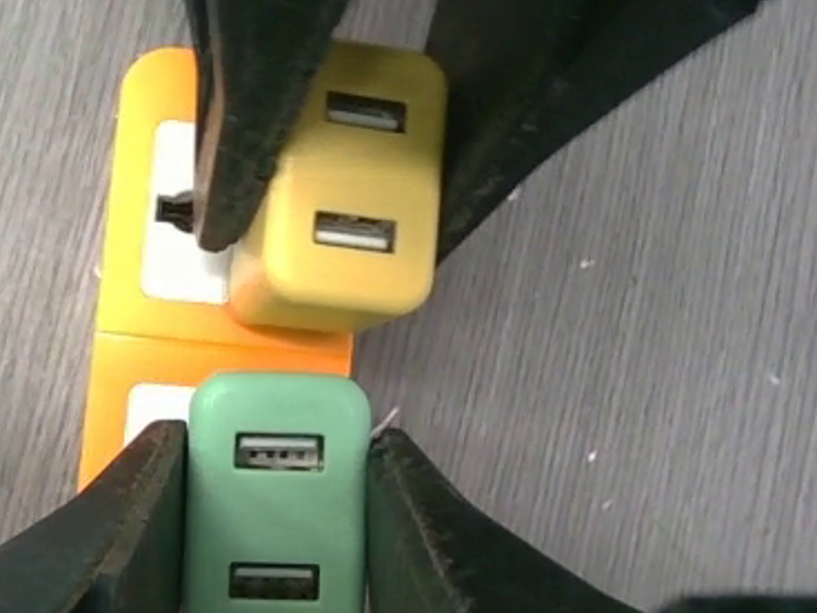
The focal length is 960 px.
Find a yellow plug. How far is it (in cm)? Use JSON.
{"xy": [338, 252], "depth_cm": 13.7}
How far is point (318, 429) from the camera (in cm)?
13.4
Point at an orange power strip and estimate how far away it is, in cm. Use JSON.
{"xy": [167, 340], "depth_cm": 17.4}
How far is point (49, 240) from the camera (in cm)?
20.5
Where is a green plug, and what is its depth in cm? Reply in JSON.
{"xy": [278, 420], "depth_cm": 13.3}
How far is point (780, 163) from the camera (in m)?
0.24
